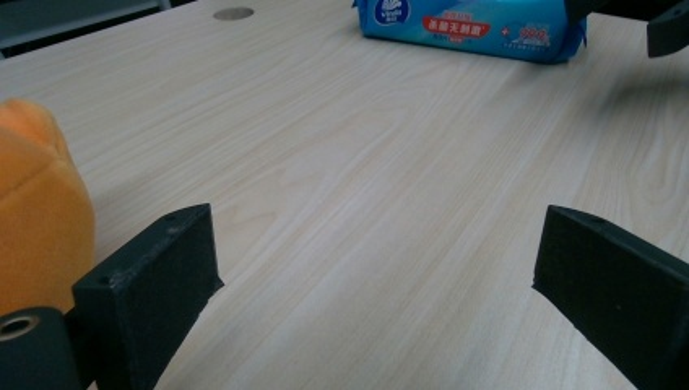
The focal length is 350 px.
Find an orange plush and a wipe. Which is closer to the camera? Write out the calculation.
Orange plush: pixel (46, 210), depth ≈ 11.5 cm
Wipe: pixel (511, 28), depth ≈ 30.7 cm
Compare the depths: 11.5 < 30.7
Closer: orange plush
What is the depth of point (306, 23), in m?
0.399
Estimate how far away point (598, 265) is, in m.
0.077
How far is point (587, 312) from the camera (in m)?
0.081
